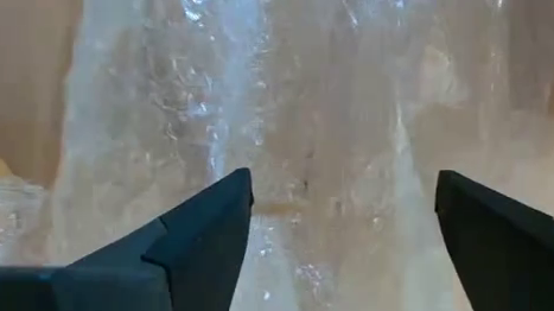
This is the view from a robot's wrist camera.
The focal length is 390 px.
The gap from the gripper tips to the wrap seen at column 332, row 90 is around 8 cm.
